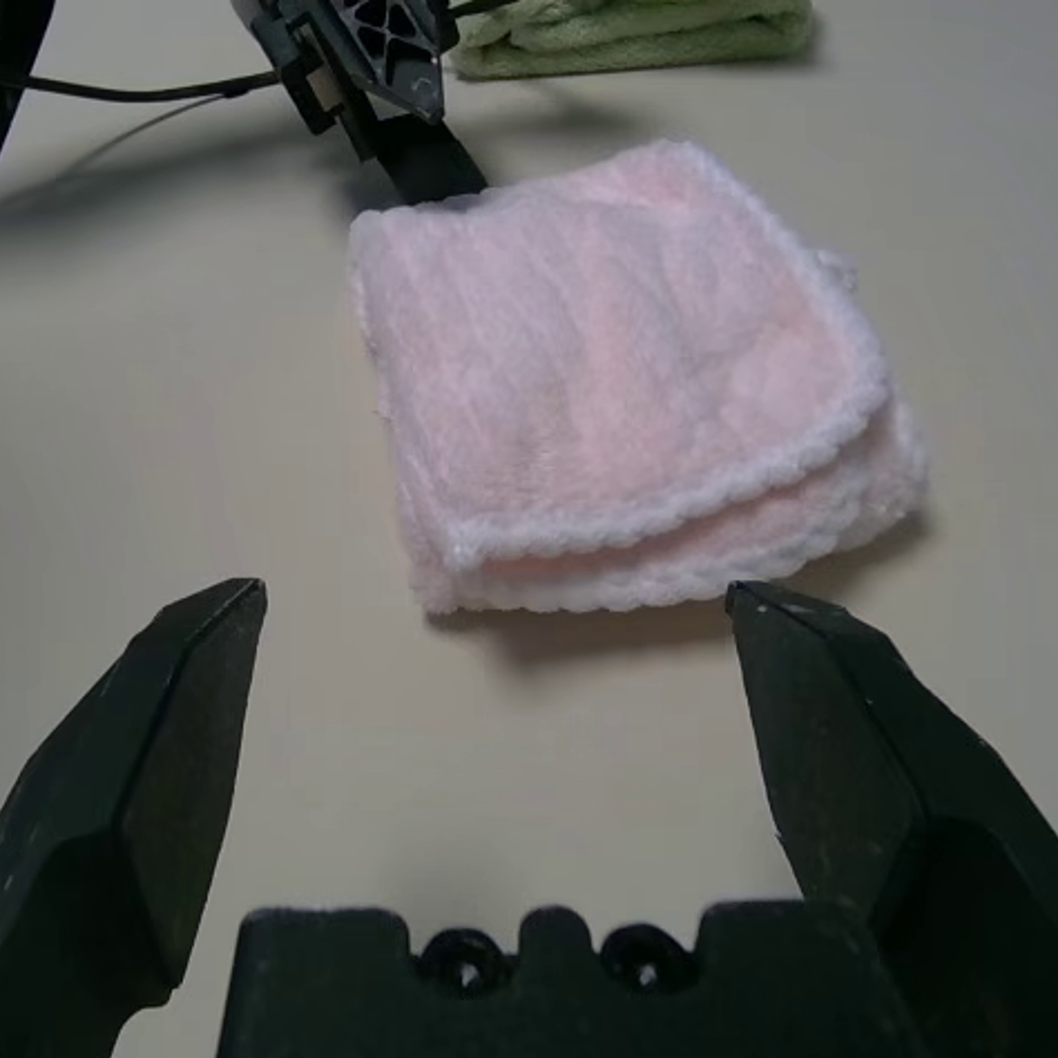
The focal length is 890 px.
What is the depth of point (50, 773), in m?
0.08
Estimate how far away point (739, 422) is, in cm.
20.3
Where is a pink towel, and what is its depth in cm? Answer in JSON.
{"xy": [643, 411], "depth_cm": 20.7}
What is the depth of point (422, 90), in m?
0.29
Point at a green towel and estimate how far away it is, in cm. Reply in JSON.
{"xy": [530, 39], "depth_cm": 39.2}
